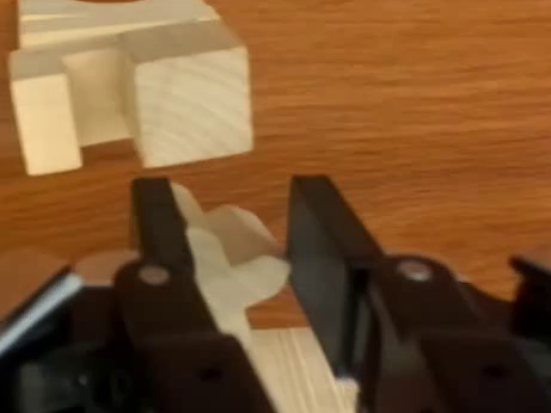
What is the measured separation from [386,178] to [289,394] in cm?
9.3

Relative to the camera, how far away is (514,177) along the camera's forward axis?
367 mm

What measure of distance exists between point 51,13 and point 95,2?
29mm

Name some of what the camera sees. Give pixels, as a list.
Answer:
- flower shaped block (226, 270)

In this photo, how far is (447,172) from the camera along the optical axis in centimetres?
35.8

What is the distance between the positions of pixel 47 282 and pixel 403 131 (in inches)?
9.44

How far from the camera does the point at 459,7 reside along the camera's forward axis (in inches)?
12.91

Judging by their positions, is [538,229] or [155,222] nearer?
[155,222]

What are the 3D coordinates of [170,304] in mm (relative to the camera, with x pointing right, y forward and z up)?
(-14, 119, -13)

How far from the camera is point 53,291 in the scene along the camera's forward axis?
0.120m

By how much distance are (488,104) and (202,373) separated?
0.884 ft

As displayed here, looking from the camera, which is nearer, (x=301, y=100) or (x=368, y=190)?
(x=301, y=100)

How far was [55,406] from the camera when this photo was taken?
12.0cm

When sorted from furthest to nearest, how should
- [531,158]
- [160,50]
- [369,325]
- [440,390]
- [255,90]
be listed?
[531,158] > [255,90] > [160,50] > [369,325] > [440,390]

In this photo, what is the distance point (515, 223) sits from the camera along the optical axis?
37.8cm

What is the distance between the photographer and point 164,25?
9.83 inches

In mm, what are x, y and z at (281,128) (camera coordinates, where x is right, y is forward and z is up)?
(2, 330, 29)

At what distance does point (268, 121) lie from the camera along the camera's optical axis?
32.7cm
